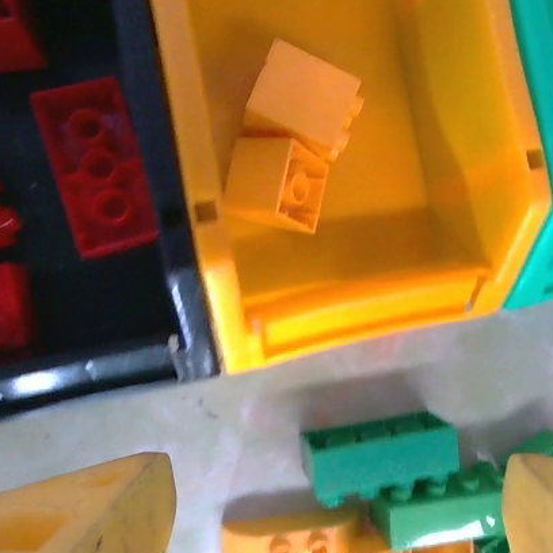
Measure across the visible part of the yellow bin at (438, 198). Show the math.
Physical size ≈ 12.0 cm
Edge pixels: (181, 165), (529, 100)
Size in pixels = √((529 − 181)² + (165 − 100)²) = 354 px
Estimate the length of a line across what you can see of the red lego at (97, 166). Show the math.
Physical size ≈ 6.5 cm
Edge pixels: (72, 85), (124, 249)
Size in pixels = √((124 − 72)² + (249 − 85)²) = 172 px
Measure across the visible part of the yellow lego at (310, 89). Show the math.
Physical size ≈ 3.3 cm
Edge pixels: (292, 135), (322, 61)
Size in pixels = √((322 − 292)² + (135 − 61)²) = 80 px
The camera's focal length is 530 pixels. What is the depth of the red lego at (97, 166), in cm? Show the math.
Depth = focal length × physical size / size in pixels = 530 × 6.5 / 172 = 20.0 cm
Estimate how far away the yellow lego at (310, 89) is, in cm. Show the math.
Depth = focal length × physical size / size in pixels = 530 × 3.3 / 80 = 21.9 cm
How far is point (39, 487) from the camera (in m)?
0.076
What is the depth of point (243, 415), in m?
0.239
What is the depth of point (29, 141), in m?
0.218
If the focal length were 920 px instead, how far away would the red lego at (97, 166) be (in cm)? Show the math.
Depth = focal length × physical size / size in pixels = 920 × 6.5 / 172 = 34.8 cm
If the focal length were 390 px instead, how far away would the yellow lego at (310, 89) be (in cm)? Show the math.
Depth = focal length × physical size / size in pixels = 390 × 3.3 / 80 = 16.1 cm
